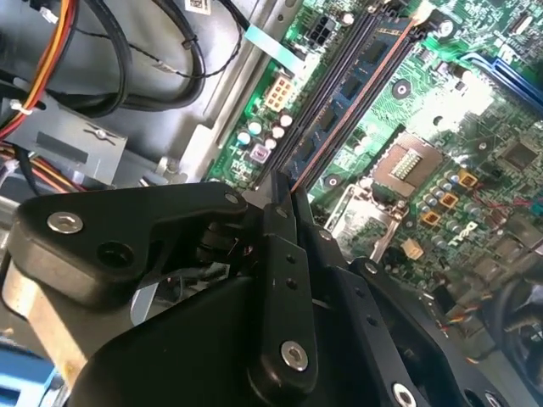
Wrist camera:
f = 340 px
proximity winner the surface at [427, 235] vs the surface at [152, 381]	the surface at [152, 381]
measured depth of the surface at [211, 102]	8.8 inches
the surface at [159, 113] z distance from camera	8.9 inches
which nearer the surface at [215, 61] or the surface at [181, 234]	the surface at [181, 234]
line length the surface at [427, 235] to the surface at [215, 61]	8.2 inches
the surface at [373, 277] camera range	4.3 inches
